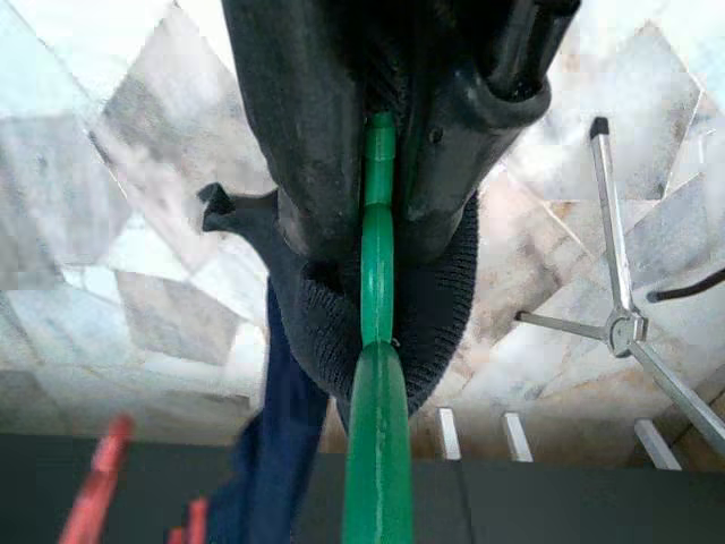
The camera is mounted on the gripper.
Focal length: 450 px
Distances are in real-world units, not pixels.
What's the length of the vector from the point at column 376, row 127 to the point at column 634, row 78? Use a full sentence.
The 3D distance between the point at column 376, row 127 and the point at column 634, row 78 comes to 868 millimeters.
Give me the depth of the point at column 206, row 372. Use a full sentence.
Along the camera's viewing axis, the point at column 206, row 372 is 1207 millimeters out.
does the point at column 376, row 127 exceed 30 millimeters in distance from the camera
Yes
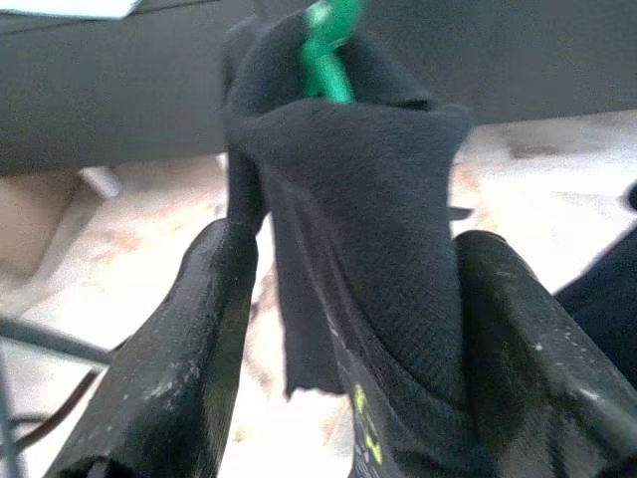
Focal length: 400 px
What's the length of the vector from the green hook at pixel column 329, row 50 to the black cloth at pixel column 368, row 220? Use a full sentence.
The 3D distance between the green hook at pixel column 329, row 50 and the black cloth at pixel column 368, row 220 comes to 48 millimeters.
Give me the depth of the green hook at pixel column 329, row 50. Use a full sentence.
Along the camera's viewing axis, the green hook at pixel column 329, row 50 is 92 millimeters out.
does the point at column 293, row 90 exceed 200 millimeters in distance from the camera
No
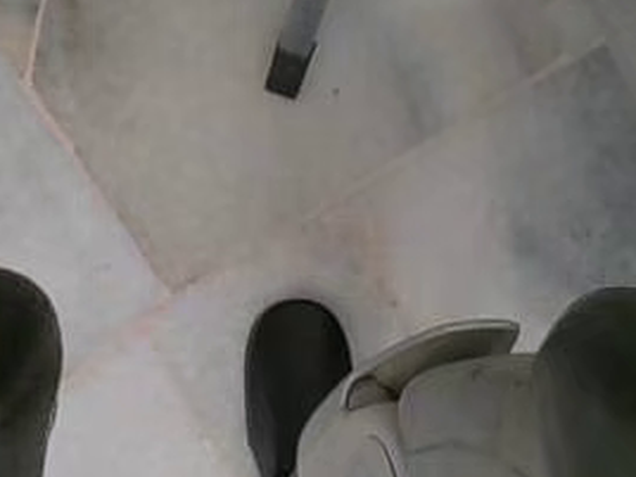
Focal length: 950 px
What's the length of the vector from the point at column 409, row 205 to the point at column 126, row 404? Use a full sentence.
The 3D distance between the point at column 409, row 205 and the point at column 126, row 404 comes to 216 millimeters.
Give me the depth of the point at column 409, row 205. Use a full sentence.
Along the camera's viewing axis, the point at column 409, row 205 is 610 millimeters out.
does the point at column 167, row 447 exceed 800 millimeters in distance from the camera
No
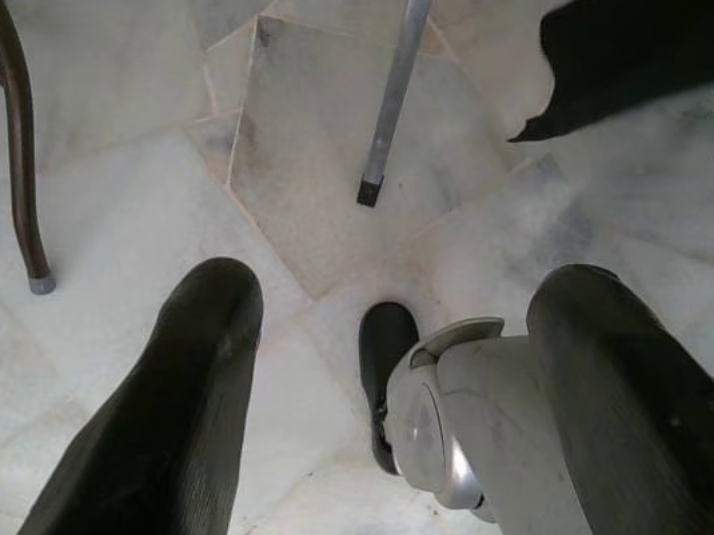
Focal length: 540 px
What's the length of the vector from the point at column 175, row 155 to the marble floor at pixel column 130, row 199? Use a full sentence.
The 3D distance between the point at column 175, row 155 and the marble floor at pixel column 130, row 199 comes to 69 millimeters.
Give me the depth of the marble floor at pixel column 130, row 199. Use a full sentence.
Along the camera's viewing axis, the marble floor at pixel column 130, row 199 is 588 millimeters out.
does the point at column 175, row 155 exceed 900 millimeters in distance from the camera
No
